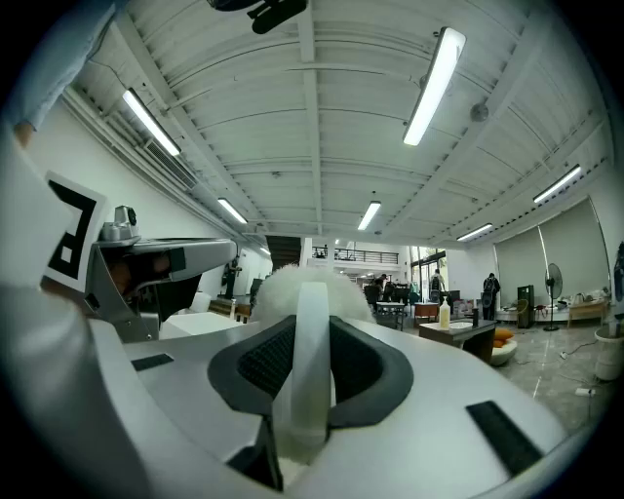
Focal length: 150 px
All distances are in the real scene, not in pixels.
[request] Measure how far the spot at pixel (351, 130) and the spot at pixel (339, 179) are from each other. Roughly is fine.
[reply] 97 cm
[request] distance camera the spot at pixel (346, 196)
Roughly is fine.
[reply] 289 cm
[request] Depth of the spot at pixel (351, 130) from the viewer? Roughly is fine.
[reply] 150 cm
